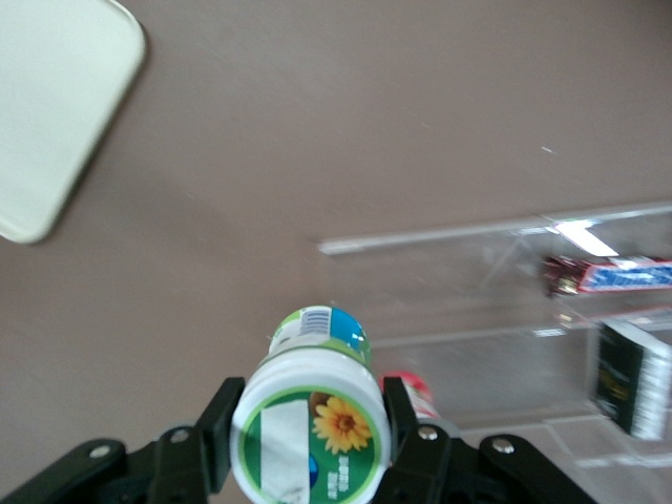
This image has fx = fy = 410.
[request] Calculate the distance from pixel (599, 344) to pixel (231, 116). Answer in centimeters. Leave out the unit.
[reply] 39.3
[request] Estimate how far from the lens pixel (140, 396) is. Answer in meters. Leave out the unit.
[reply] 0.463
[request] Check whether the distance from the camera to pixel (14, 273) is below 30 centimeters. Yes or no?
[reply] No
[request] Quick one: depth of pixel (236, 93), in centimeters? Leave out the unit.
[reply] 40.2
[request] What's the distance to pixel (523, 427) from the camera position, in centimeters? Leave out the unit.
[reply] 44.6
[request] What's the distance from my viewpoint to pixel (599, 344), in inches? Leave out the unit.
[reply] 12.9
